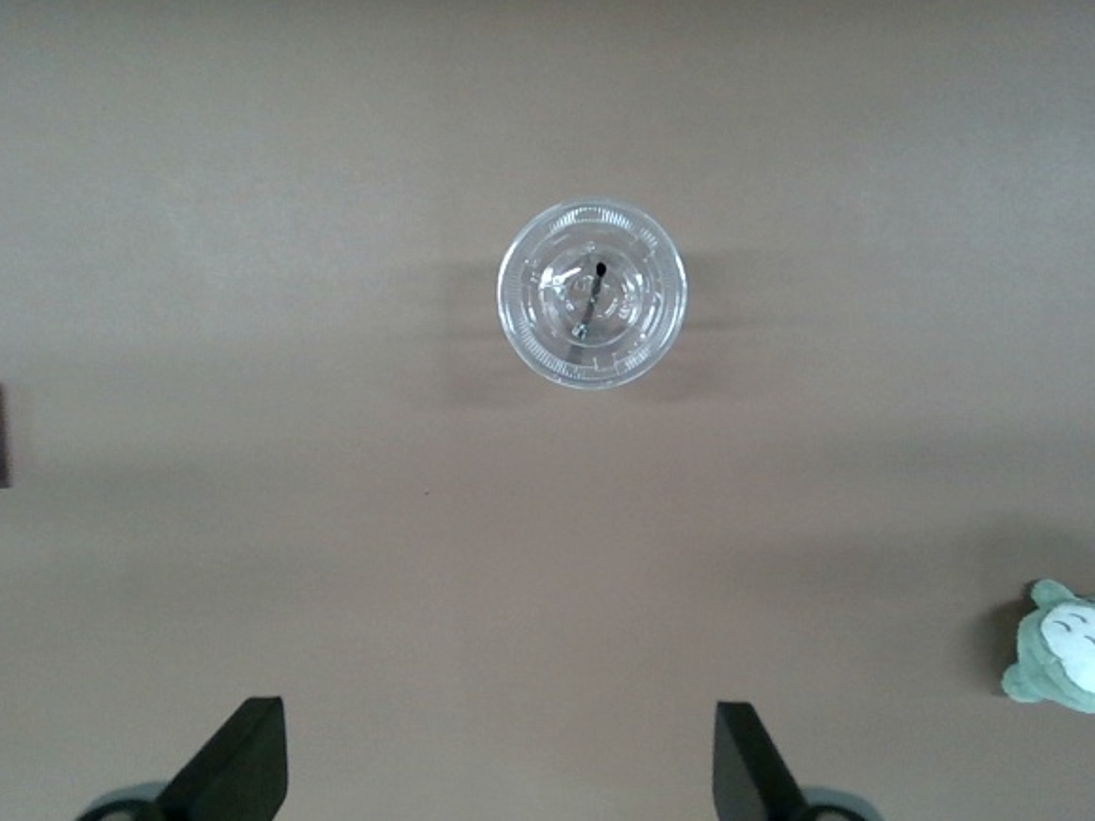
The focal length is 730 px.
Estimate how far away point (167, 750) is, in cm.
61.8
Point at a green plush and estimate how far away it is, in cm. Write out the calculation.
Position in the image: (1086, 648)
Edges: (1077, 711), (1094, 597)
Apparent size = sqrt((1094 - 1077)^2 + (711 - 597)^2) = 115 px
True size ≈ 8.0 cm
Distance from the camera = focal length * true size / apparent size = 730 * 8.0 / 115 = 50.8 cm
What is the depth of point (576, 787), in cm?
59.9
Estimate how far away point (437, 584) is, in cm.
57.2
